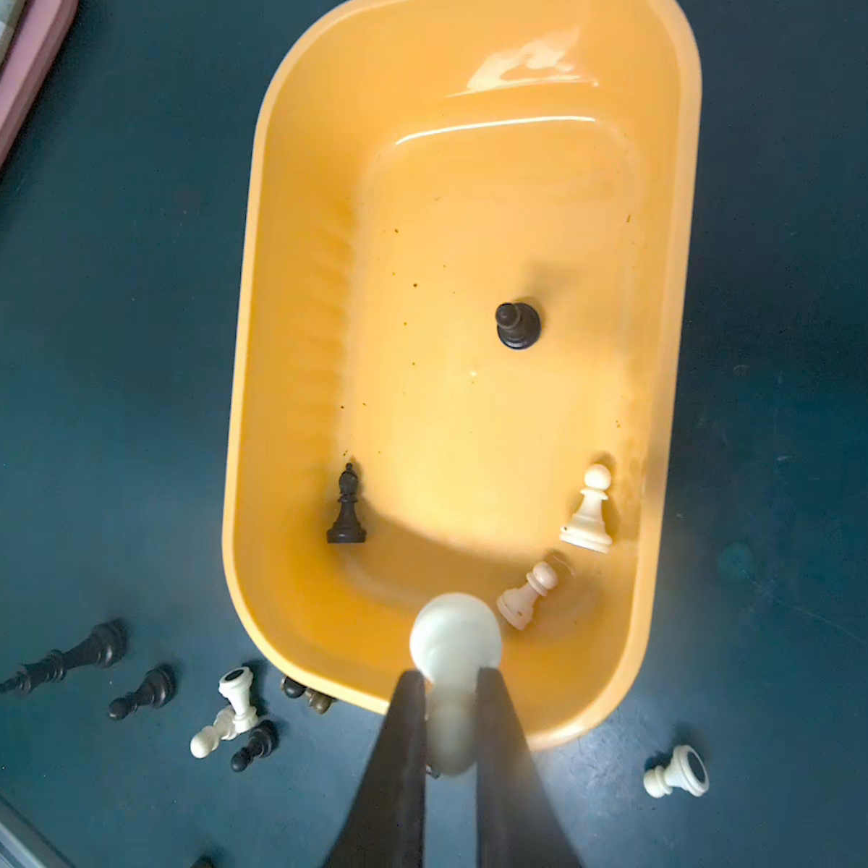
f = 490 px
[request] If the black pawn seen at 158,685 got shoved away from the white pawn seen at 582,532, would it move to the right from the camera's view?
[reply] No
[request] If someone wants the gripper to touch the white pawn seen at 582,532, which way, left or right, should they move it in the camera's view?
[reply] Right
[request] Using screen coordinates where y increases downward, is the dy needed to move a cursor from the black pawn seen at 158,685 to the white pawn seen at 582,532 positive or negative?
[reply] Negative
[request] Measuring the gap starting at the black pawn seen at 158,685 and ending at the gripper, which direction would the ruler point, from the camera's view, right or left?
[reply] Right
